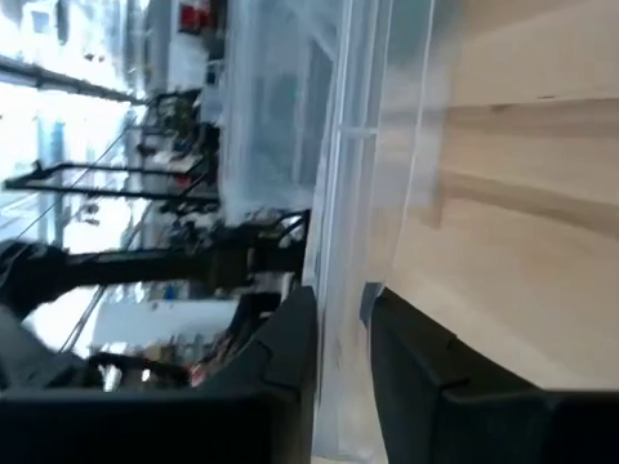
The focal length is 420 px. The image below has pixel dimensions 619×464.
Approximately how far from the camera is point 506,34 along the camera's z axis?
0.248 meters

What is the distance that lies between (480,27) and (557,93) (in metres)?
0.091

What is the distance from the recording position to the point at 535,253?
219 mm

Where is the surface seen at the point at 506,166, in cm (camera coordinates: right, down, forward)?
(11.4, -3.8, 24.4)

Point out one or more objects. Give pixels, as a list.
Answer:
- clear plastic sheet (343, 258)

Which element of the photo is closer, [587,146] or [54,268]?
[587,146]

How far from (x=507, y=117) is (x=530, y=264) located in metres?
0.087

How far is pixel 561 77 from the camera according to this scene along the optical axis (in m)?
0.207

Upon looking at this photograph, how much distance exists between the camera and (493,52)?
0.848 ft

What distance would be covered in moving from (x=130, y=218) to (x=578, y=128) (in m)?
4.407

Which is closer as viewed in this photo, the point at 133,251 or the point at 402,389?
the point at 402,389

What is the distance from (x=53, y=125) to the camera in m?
3.770

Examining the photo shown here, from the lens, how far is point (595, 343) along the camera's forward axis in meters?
0.183

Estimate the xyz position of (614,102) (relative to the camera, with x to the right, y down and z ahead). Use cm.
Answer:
(13.1, -5.6, 17.9)

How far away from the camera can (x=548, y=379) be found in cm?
20.7

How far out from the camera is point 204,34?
14.445 feet

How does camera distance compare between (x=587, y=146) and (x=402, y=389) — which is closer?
(x=402, y=389)

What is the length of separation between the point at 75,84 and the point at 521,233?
4.486 meters
